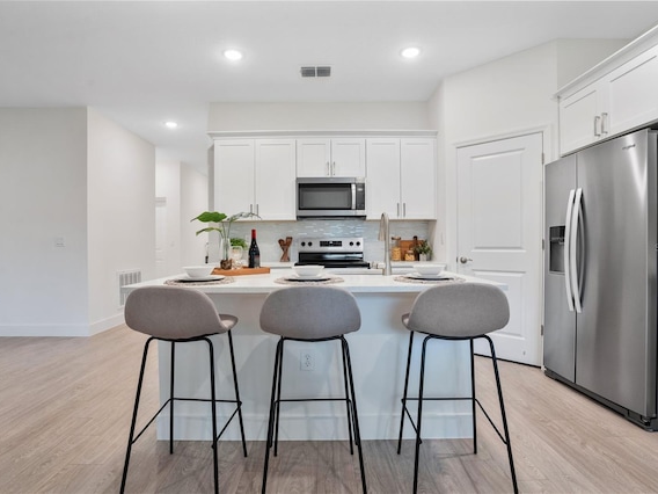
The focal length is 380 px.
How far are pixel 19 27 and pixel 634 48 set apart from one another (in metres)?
4.19

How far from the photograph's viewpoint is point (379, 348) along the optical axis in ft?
6.67

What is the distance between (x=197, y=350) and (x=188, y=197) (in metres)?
6.30

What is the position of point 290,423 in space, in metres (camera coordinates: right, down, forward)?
(-0.21, 0.95, 2.04)

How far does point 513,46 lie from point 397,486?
11.1ft

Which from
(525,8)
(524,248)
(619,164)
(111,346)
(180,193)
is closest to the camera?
(619,164)

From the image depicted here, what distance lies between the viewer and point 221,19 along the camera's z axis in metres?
2.76

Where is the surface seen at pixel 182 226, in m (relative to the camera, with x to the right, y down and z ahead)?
(-2.91, -0.40, 7.52)

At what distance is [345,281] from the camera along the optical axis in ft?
6.43

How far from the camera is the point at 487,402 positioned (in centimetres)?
251

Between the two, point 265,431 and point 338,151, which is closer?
point 265,431

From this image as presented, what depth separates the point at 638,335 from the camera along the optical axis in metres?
2.18

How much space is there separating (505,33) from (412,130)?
1282 mm

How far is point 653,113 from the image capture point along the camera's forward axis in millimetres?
2178

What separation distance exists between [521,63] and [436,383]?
2.89 metres

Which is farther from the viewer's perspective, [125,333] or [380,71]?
[125,333]

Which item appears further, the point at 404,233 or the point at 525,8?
the point at 404,233

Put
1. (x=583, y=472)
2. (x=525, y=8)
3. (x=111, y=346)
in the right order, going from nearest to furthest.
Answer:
(x=583, y=472) < (x=525, y=8) < (x=111, y=346)

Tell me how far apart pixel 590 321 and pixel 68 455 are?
3.16 m

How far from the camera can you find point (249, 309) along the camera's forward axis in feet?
6.68

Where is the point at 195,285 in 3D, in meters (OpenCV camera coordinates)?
(-0.64, 0.19, 1.82)

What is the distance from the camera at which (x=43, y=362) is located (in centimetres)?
341

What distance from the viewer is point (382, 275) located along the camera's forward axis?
2218 millimetres
